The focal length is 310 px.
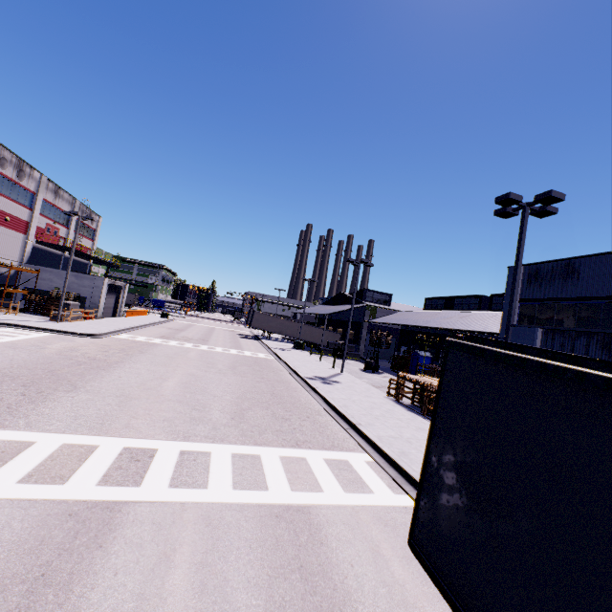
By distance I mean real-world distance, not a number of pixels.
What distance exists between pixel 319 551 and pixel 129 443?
5825 mm

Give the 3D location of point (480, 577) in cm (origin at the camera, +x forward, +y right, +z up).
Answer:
(297, 170, -264)

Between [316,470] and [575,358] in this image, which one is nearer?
[575,358]

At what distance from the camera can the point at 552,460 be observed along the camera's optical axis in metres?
2.55

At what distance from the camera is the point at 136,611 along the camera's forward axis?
3979 mm

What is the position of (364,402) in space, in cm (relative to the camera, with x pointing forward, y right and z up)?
(1697, 326, -533)

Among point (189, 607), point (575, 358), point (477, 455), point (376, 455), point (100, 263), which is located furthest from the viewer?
point (100, 263)

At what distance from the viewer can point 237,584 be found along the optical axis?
4.62 metres

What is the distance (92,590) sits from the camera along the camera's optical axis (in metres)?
4.15

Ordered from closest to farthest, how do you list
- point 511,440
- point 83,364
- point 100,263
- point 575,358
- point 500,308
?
point 575,358
point 511,440
point 83,364
point 500,308
point 100,263

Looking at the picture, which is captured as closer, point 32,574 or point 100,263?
point 32,574

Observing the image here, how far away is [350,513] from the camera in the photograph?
271 inches

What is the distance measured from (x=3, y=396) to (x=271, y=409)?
922 cm

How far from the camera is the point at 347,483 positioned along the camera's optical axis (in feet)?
27.0

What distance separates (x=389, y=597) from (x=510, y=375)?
4.39 meters

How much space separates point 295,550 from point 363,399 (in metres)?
12.7

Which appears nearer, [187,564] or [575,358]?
[575,358]

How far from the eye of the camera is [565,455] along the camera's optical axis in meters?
2.47

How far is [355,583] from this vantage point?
501 centimetres

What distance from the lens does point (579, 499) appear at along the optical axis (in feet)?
7.63

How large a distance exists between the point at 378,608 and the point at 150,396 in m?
10.9

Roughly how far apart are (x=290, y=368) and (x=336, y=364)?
9.02 meters

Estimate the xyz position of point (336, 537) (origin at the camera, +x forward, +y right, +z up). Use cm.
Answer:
(602, 59, -456)
